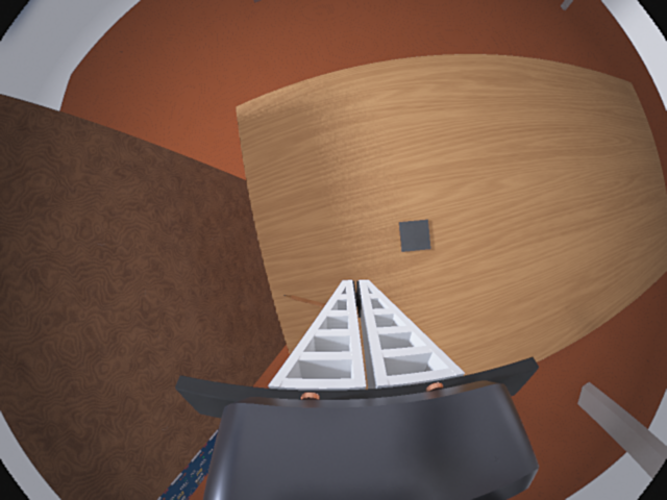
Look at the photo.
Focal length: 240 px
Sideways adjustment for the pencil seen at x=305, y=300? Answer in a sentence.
Measured sideways from the fingers, the position of the pencil seen at x=305, y=300 is 0.058 m to the left.
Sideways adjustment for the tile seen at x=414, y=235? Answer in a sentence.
Measured sideways from the fingers, the position of the tile seen at x=414, y=235 is 0.125 m to the right.
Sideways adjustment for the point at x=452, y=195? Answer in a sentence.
Measured sideways from the fingers, the position of the point at x=452, y=195 is 0.199 m to the right.
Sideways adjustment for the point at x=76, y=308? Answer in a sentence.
Measured sideways from the fingers, the position of the point at x=76, y=308 is 0.406 m to the left.
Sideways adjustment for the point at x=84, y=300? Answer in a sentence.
Measured sideways from the fingers, the position of the point at x=84, y=300 is 0.405 m to the left.
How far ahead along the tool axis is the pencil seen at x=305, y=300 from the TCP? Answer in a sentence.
Along where the gripper points, the separation between its tips and the pencil seen at x=305, y=300 is 0.233 m.
